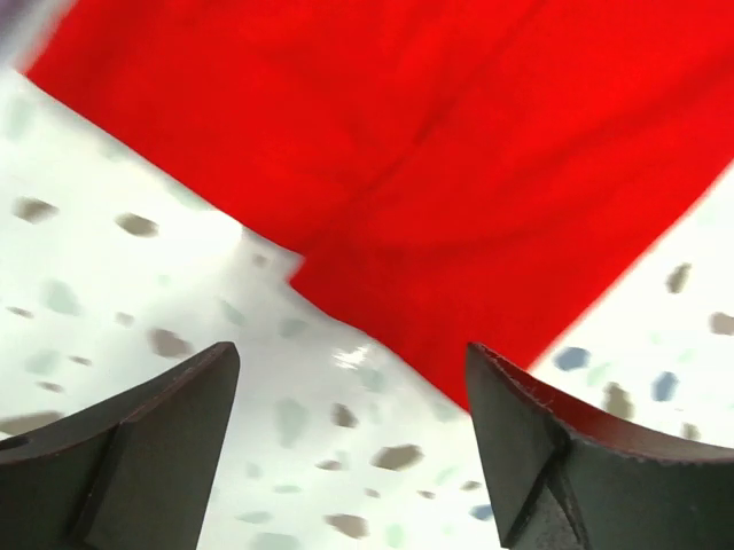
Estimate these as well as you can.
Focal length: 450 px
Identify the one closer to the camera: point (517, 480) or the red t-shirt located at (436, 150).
Point (517, 480)
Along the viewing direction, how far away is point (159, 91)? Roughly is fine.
Approx. 16 centimetres
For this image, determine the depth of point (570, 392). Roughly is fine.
Approx. 21 centimetres
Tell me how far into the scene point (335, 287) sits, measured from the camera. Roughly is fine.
Approx. 19 centimetres
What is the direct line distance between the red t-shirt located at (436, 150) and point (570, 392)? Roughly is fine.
Approx. 13 centimetres
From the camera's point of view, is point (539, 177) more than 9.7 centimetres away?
Yes
